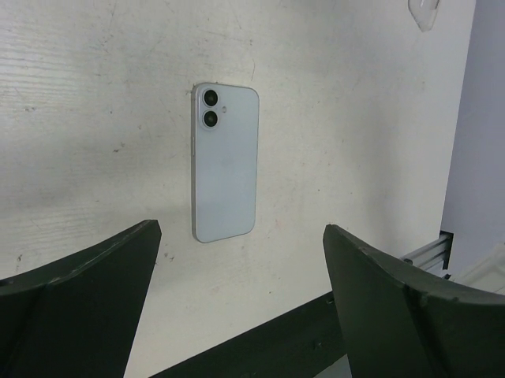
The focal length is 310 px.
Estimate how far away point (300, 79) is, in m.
0.34
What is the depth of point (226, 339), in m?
0.34
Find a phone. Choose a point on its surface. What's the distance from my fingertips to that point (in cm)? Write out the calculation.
Where the fingertips would meet: at (240, 228), depth ≈ 14.9 cm
Phone: at (225, 112), depth ≈ 28.2 cm
Ahead = object depth - fingertip depth = 28.2 - 14.9 = 13.3 cm
Right of the fingertips ≈ -1.8 cm
Down from the fingertips ≈ -9.0 cm
Straight-line distance = sqrt(ahead^2 + right^2 + down^2) = sqrt(13.3^2 + (-1.8)^2 + (-9.0)^2) = 16.2 cm
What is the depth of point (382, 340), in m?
0.08
